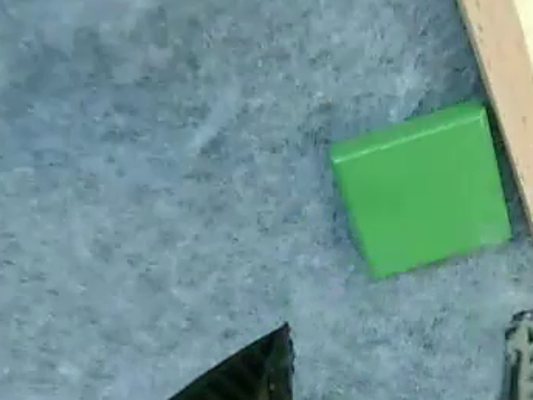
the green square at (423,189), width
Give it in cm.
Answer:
3.5
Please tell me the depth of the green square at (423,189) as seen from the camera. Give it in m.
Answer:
0.156
